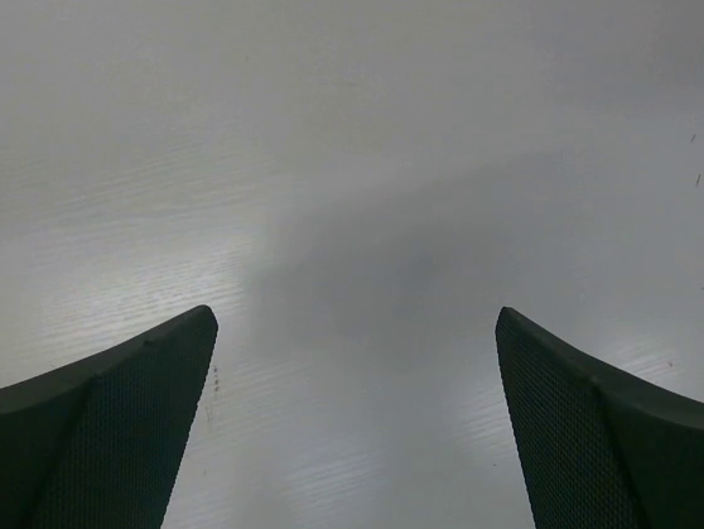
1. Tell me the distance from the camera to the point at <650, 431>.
6.5 centimeters.
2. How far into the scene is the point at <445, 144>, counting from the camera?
37.9 centimeters.
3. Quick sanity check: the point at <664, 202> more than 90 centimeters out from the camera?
No.
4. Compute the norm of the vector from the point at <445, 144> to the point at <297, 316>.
17.3 centimeters.
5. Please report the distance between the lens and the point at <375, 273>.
37.3 centimeters.
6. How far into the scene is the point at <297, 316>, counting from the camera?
36.7 centimeters.
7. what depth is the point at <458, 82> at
38.0 centimeters.
